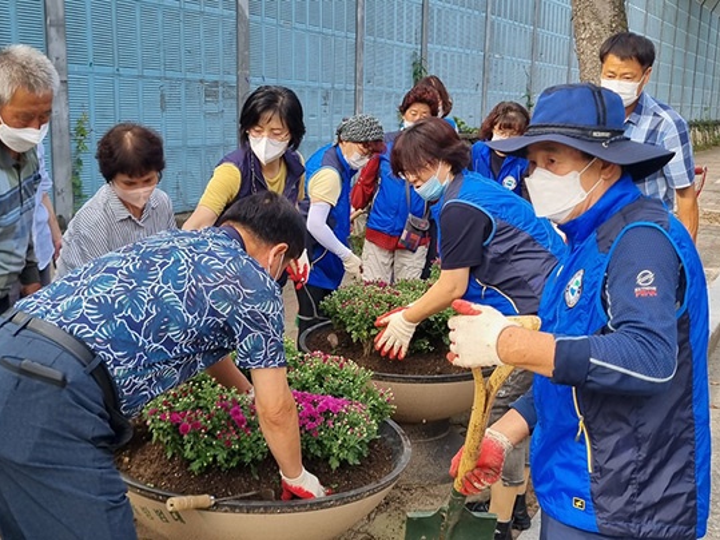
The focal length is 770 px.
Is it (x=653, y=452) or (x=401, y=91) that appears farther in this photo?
(x=401, y=91)

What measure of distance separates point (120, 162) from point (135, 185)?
0.36 feet

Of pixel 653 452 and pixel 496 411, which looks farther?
pixel 496 411

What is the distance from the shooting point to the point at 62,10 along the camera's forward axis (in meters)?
6.30

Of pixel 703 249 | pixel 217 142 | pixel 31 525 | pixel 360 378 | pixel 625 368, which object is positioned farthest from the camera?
pixel 703 249

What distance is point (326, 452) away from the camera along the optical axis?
100 inches

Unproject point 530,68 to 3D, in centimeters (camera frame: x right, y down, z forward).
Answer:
(368, -433, 1678)

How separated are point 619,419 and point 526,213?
54.9 inches

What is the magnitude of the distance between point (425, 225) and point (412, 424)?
1.20 metres

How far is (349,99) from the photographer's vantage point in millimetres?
10547

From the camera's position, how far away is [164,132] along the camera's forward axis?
24.9ft

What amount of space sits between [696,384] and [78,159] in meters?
6.06

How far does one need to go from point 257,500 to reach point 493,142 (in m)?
1.26

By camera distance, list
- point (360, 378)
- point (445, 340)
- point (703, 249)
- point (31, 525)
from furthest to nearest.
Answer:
point (703, 249)
point (445, 340)
point (360, 378)
point (31, 525)

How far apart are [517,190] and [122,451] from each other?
2.84 metres

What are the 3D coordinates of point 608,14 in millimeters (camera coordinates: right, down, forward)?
(2345, -2416, 7375)

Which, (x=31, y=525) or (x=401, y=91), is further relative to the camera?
(x=401, y=91)

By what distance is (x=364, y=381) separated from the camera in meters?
3.01

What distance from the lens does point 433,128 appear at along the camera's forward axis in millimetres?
3182

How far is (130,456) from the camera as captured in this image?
8.50 feet

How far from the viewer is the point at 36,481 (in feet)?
5.91

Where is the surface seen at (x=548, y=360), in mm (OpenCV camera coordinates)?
(380, 182, 1575)

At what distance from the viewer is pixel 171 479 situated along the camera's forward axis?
7.98 ft
